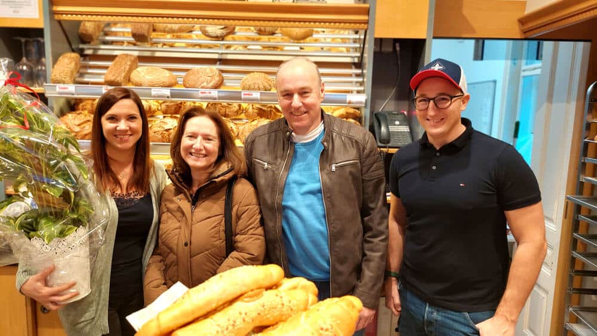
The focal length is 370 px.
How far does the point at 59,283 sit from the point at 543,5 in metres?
2.84

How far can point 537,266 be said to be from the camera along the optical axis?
1.28 meters

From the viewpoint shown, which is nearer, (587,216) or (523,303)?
(523,303)

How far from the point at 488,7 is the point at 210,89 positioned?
1917mm

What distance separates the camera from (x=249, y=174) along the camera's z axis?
1.63 metres

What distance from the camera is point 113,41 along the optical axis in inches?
110

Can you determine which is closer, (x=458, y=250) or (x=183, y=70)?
(x=458, y=250)

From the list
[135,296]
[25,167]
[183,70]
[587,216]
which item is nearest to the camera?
[25,167]

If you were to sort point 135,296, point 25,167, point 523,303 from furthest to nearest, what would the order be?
point 135,296 > point 523,303 > point 25,167

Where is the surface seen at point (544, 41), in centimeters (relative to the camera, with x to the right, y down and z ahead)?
(178, -92, 271)

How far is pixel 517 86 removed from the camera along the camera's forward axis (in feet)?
16.2

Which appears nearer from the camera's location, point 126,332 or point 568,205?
point 126,332

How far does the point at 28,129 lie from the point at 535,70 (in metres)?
5.16

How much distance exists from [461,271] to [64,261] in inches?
51.6

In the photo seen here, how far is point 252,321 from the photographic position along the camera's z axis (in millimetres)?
701

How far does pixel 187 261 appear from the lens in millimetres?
1374

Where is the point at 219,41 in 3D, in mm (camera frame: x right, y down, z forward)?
(-578, -924, 2738)

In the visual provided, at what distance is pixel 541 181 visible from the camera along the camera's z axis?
284 centimetres

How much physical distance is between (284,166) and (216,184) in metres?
0.28

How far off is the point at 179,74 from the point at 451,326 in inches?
89.3

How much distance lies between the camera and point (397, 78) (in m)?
2.85

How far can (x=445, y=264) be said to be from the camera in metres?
1.37

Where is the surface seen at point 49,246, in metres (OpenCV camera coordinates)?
(-0.71, 0.23, 1.08)
